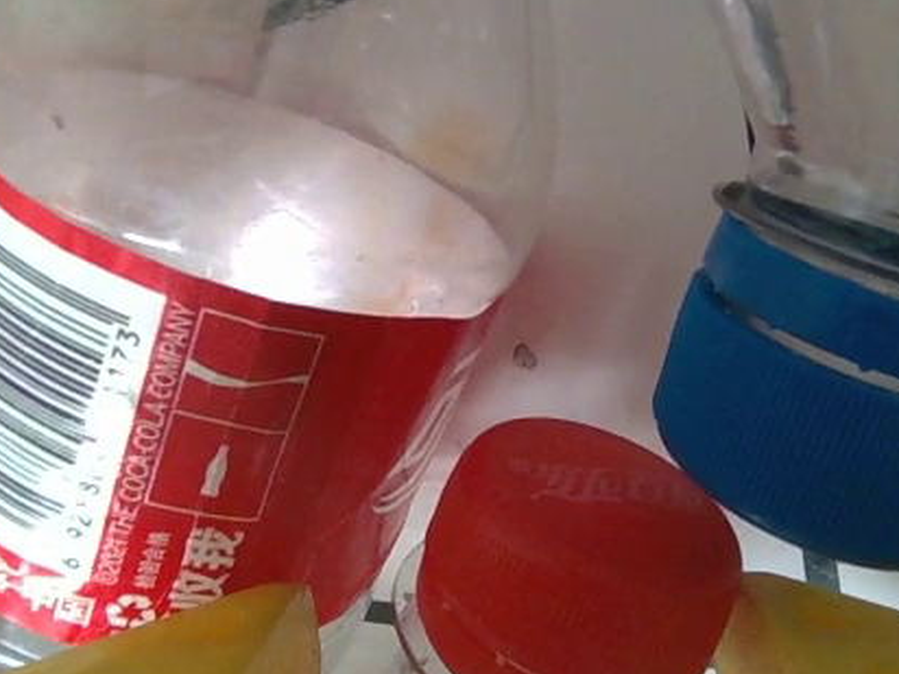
1. Would it be false to say the red-capped bottle @ [574, 570] is to the left of the red-labelled bottle @ [210, 341] from the camera's view?
yes
2. Tearing strips off a print of this image starting at its top, which of the red-capped bottle @ [574, 570] or the red-labelled bottle @ [210, 341] is torn away first?
the red-labelled bottle
3. Sweeping your gaze up the frame from its lower edge, which would you notice first, the red-labelled bottle @ [210, 341] or the red-capped bottle @ [574, 570]?
the red-capped bottle
4. Working rightmost-first in the camera view, which should be grasped before the other, the red-capped bottle @ [574, 570] or the red-labelled bottle @ [210, 341]?
the red-capped bottle
